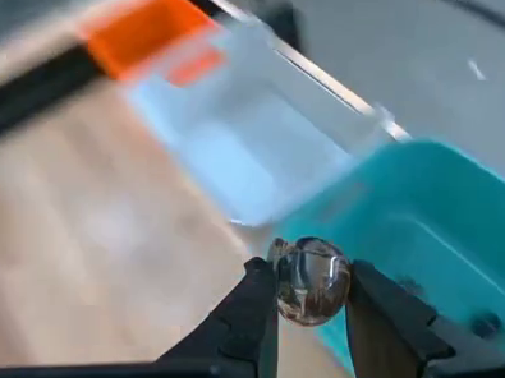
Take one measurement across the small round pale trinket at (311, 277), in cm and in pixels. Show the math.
Actual size: about 2.2 cm
Edge pixels: (308, 236), (315, 326)
Size in the image = sqrt((315 - 308)^2 + (326 - 236)^2) = 90 px
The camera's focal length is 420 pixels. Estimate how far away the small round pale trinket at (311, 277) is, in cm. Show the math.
Depth = focal length * actual size / size in the image = 420 * 2.2 / 90 = 10.3 cm
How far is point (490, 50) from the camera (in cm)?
160.2
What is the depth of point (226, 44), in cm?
38.3
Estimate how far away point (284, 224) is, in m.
0.259
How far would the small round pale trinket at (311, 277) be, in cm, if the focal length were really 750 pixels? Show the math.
Depth = focal length * actual size / size in the image = 750 * 2.2 / 90 = 18.3 cm
